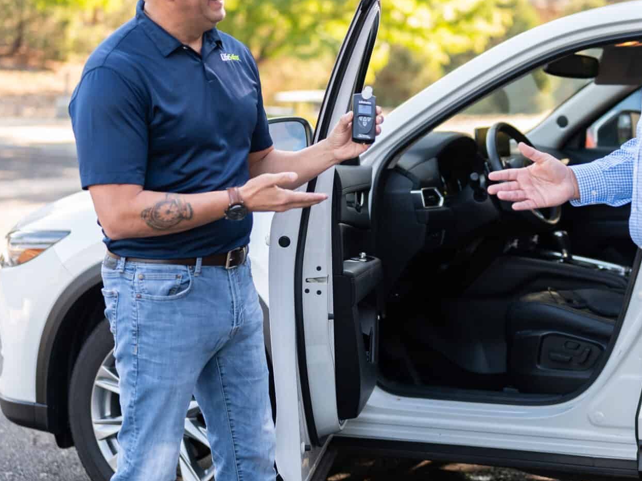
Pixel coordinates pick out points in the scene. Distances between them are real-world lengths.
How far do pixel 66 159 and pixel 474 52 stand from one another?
12593 millimetres

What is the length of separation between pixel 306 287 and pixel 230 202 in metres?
0.75

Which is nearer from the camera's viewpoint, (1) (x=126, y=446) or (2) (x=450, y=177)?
(1) (x=126, y=446)

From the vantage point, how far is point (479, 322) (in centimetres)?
495

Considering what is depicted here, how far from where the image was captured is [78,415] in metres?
4.60

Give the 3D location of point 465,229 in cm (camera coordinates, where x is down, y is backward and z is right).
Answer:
(-4, -495, 55)

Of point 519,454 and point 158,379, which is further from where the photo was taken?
point 519,454

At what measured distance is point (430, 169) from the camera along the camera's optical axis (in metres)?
4.89

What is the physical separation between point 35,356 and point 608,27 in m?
2.24

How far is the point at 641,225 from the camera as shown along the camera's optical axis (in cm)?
298

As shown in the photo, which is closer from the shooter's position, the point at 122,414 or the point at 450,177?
the point at 122,414

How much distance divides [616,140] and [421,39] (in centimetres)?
1634

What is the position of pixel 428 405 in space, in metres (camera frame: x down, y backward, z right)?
(0.53, -4.20, 0.35)

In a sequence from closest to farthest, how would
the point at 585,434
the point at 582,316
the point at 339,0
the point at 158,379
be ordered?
the point at 158,379 < the point at 585,434 < the point at 582,316 < the point at 339,0

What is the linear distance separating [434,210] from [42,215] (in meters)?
1.41

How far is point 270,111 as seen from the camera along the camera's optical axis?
23.3 m

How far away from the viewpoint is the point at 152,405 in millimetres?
3203

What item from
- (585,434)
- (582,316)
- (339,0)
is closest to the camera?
(585,434)

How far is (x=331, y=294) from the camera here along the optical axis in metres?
3.80

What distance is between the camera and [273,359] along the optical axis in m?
3.76

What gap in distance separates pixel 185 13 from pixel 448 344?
87.2 inches

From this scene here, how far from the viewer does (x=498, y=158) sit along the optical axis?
16.1 ft

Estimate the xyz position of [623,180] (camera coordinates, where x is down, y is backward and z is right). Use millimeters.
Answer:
(-153, -3285, 770)
